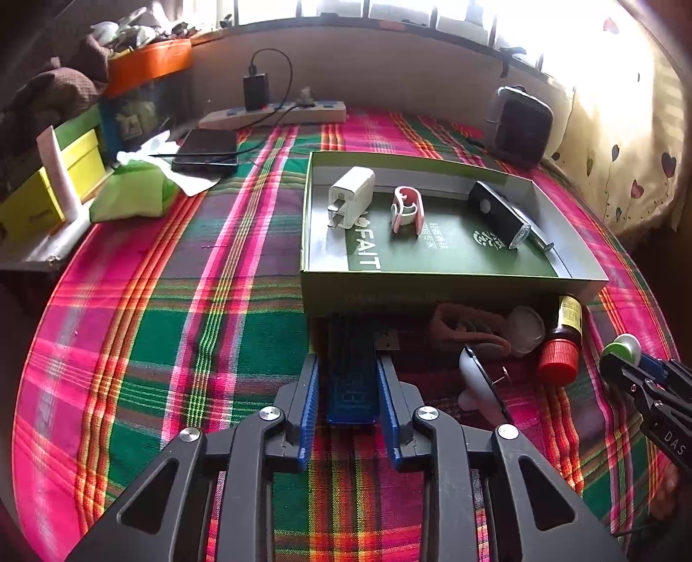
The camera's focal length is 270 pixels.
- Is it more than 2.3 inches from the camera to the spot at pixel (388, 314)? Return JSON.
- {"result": true}
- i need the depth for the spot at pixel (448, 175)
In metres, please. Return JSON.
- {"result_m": 0.224}
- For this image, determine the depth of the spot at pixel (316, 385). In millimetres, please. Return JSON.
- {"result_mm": 104}
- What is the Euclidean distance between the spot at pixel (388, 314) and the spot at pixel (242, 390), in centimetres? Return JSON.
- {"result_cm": 8.6}
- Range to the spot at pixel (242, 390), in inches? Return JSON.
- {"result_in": 4.7}
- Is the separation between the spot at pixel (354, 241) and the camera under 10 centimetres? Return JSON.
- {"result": false}
